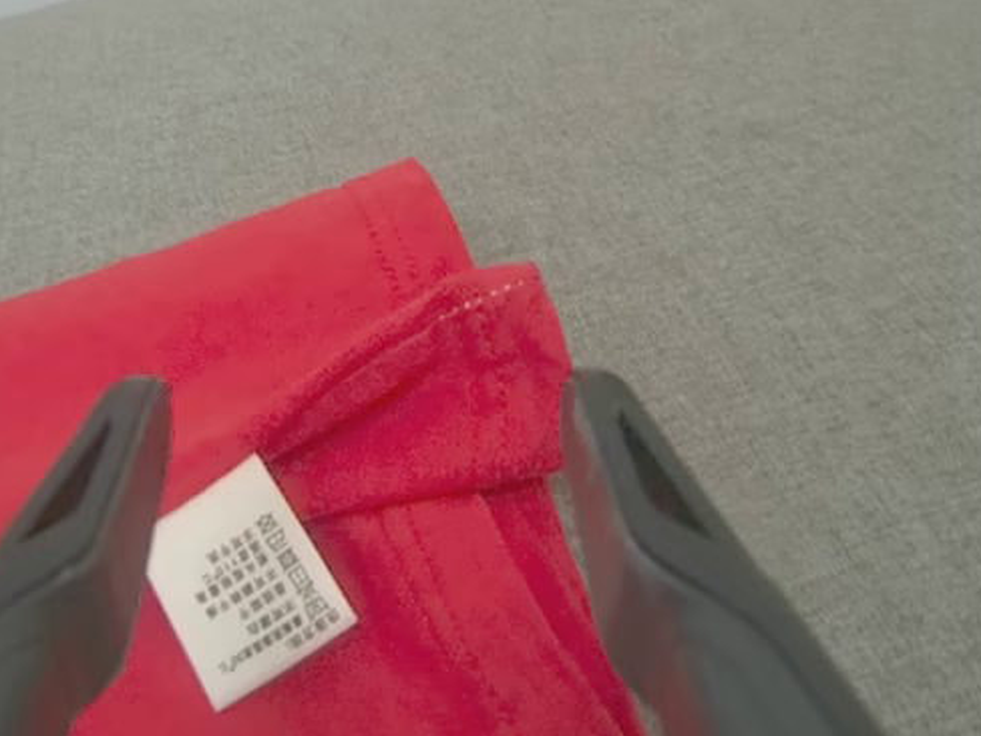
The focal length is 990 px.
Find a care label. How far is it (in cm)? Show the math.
Location: (242, 580)
Opposite edges: (189, 501), (288, 666)
Size in pixels = sqrt((288 - 189)**2 + (666 - 501)**2) = 192 px
True size ~ 3.1 cm
Depth = focal length * true size / size in pixels = 990 * 3.1 / 192 = 16.0 cm
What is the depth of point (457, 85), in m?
0.26
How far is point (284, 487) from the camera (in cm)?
16.9
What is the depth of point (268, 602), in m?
0.15
